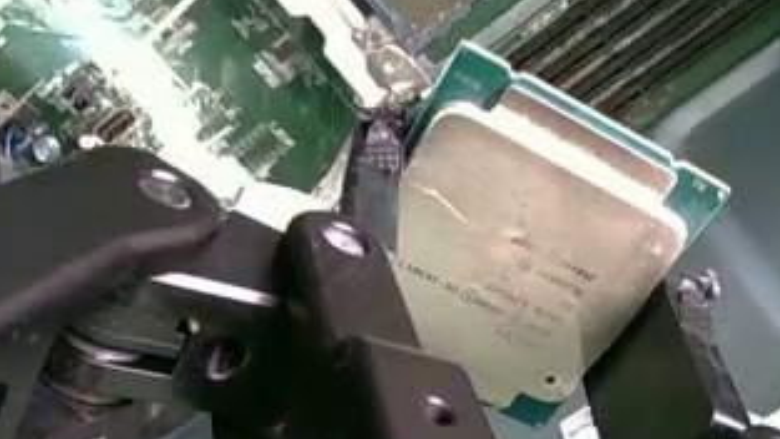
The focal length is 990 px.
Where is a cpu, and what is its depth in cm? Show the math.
Pixel: (539, 233)
Opposite edges: (400, 177), (637, 311)
Apparent span = √((637 − 400)² + (311 − 177)²) = 272 px
True span ≈ 4.2 cm
Distance = focal length × true span / apparent span = 990 × 4.2 / 272 = 15.3 cm
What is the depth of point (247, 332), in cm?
10.7
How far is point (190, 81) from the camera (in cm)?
29.4
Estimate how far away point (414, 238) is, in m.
0.15
